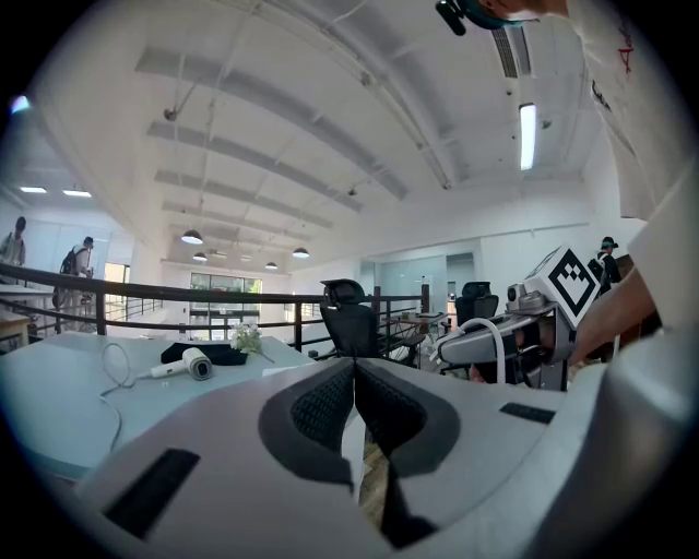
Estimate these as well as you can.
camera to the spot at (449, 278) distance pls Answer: 4.80 m
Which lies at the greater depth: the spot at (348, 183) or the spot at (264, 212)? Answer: the spot at (264, 212)
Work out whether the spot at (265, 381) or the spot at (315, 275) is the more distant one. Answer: the spot at (315, 275)
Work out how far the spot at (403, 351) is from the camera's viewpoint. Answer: 2.59 m
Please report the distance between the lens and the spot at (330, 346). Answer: 3.05 m
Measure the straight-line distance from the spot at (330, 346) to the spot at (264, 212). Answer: 4.42 m
